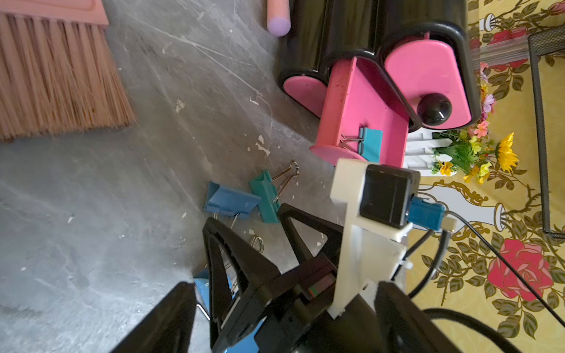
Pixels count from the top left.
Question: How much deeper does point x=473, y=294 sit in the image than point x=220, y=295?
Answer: ~18.2 inches

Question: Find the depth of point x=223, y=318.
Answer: ~6.3 inches

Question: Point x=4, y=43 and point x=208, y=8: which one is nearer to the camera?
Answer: point x=4, y=43

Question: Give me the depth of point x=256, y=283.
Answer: ~5.3 inches

